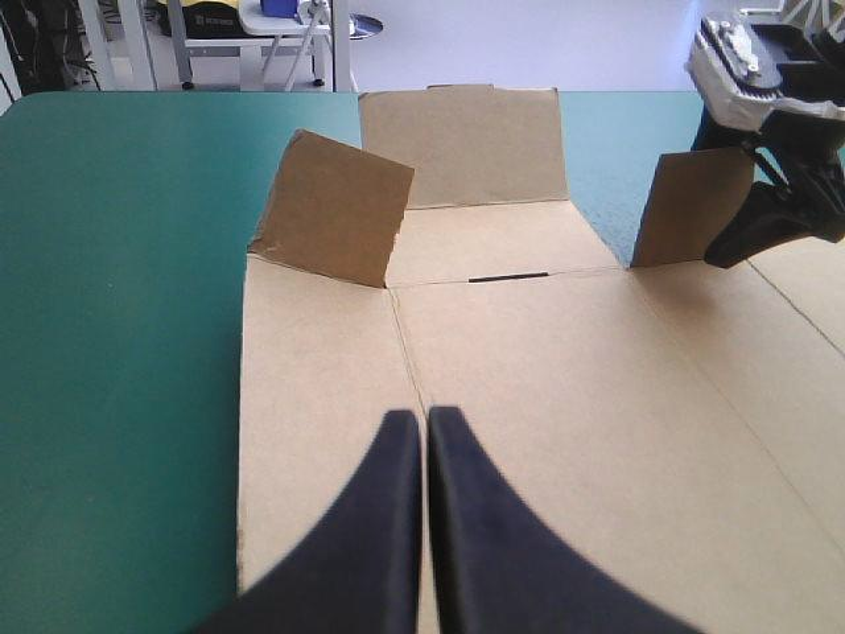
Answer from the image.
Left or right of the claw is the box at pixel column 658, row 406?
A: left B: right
B

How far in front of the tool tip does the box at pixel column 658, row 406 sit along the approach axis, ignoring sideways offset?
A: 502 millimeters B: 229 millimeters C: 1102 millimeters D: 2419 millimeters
B

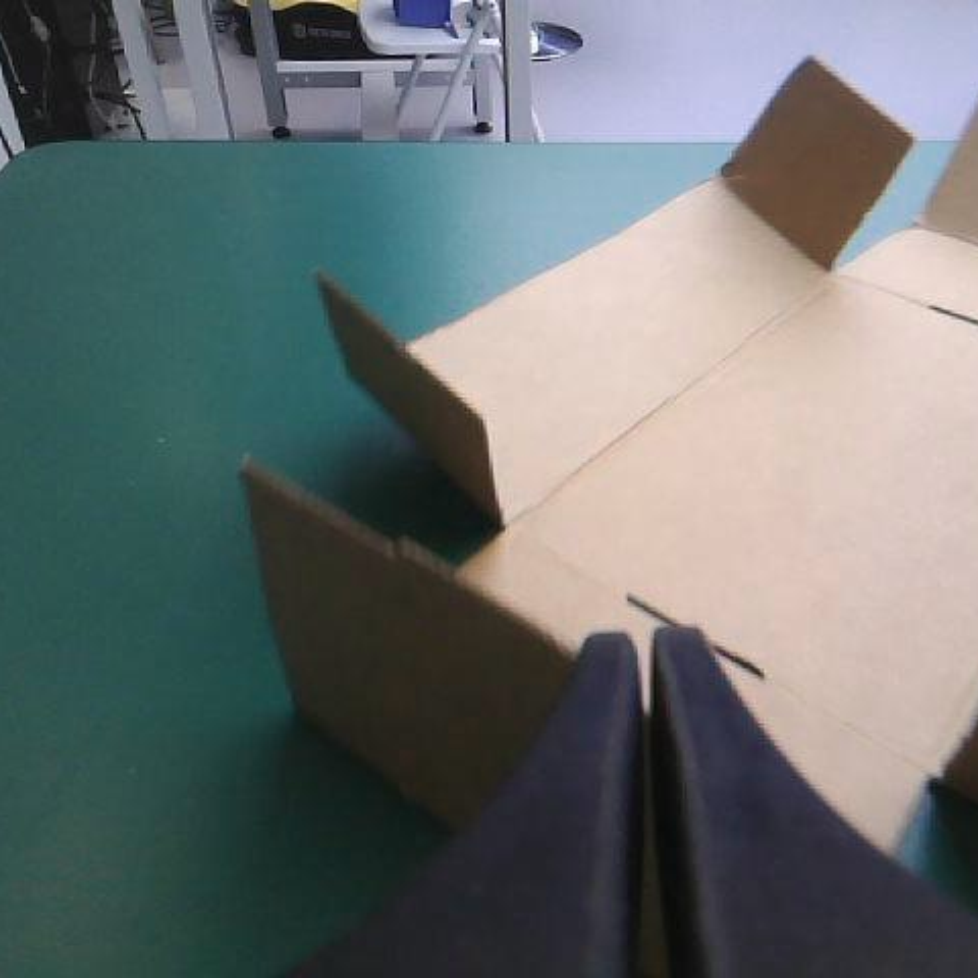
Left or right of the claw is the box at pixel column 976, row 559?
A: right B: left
A

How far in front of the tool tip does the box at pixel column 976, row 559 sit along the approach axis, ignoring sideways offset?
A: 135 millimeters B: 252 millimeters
B

